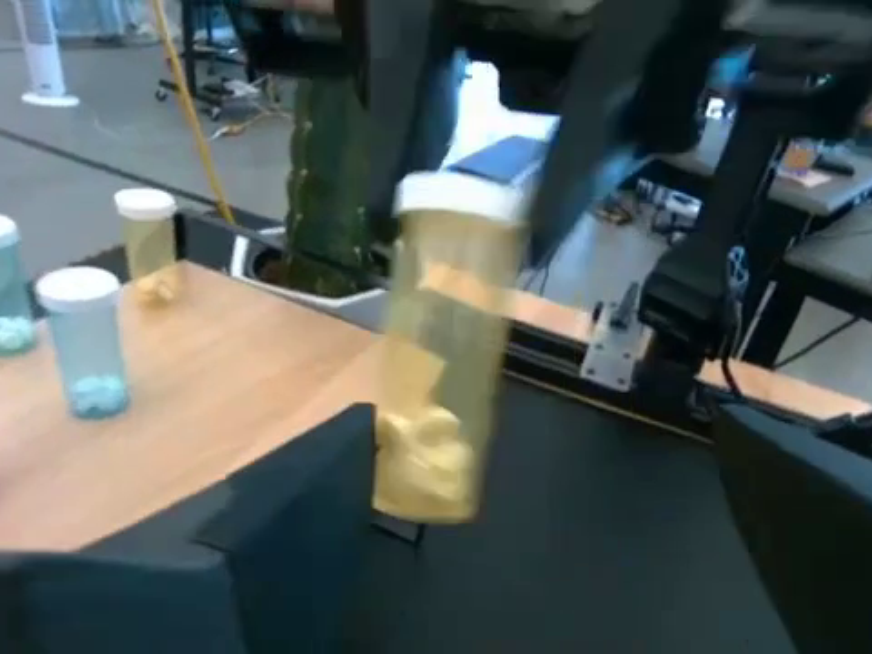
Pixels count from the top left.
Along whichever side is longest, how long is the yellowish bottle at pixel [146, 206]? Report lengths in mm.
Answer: 64 millimeters
